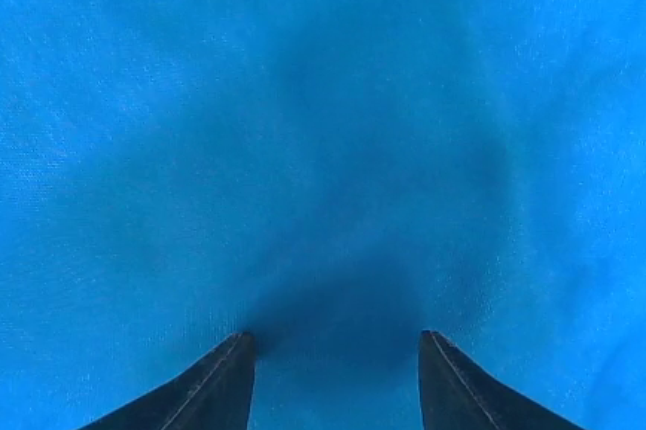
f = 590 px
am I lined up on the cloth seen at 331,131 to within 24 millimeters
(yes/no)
no

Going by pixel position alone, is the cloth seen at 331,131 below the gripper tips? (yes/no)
no

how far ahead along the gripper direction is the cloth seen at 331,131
2.3 centimeters

